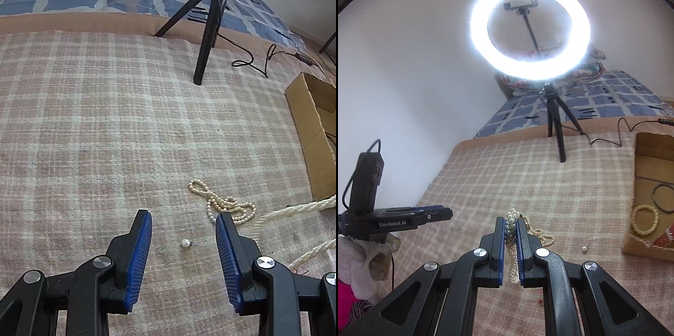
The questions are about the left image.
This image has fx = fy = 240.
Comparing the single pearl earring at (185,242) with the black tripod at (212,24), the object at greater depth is the black tripod.
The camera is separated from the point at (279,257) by 258 millimeters.
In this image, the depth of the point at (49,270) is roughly 190 millimeters.
